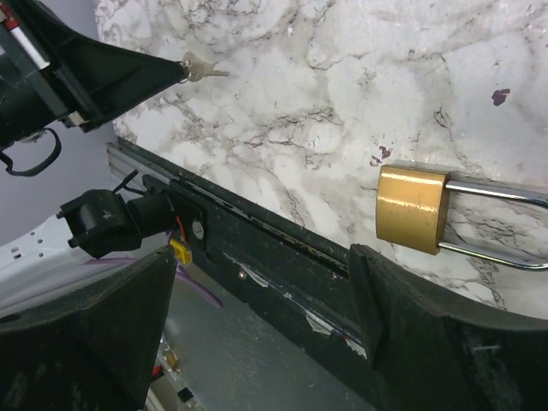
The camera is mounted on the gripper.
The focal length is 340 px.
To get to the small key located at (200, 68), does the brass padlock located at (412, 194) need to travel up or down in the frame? Up
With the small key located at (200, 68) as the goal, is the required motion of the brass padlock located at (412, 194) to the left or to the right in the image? Left
